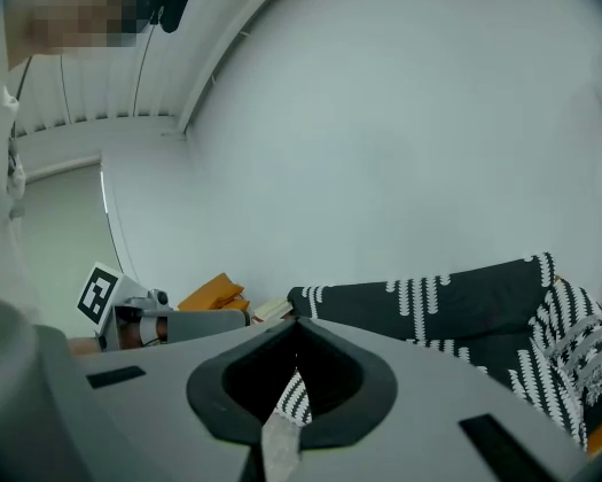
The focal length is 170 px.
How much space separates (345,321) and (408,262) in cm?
51.0

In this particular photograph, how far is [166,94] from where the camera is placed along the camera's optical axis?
119.2cm

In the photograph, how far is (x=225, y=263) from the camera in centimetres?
180.6

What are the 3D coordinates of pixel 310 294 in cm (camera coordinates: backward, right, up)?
(-118.1, 6.4, -37.1)

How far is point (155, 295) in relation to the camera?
0.580 feet

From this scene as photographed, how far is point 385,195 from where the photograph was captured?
0.762 meters

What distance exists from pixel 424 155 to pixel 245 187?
3.998 feet

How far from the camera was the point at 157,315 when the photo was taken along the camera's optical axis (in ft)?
0.435

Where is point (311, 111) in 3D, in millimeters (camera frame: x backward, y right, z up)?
(-846, 63, 737)

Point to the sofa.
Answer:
(466, 294)

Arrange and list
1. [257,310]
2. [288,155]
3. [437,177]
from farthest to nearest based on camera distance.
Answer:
[257,310] > [288,155] > [437,177]

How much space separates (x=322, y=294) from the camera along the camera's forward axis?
43.79 inches

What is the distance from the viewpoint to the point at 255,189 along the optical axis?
4.173 feet

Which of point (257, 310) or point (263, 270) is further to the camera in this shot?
point (263, 270)

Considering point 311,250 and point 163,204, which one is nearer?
point 311,250

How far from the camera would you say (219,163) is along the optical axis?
1.460 m

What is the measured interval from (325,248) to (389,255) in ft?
1.225

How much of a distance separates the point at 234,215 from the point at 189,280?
81.2cm
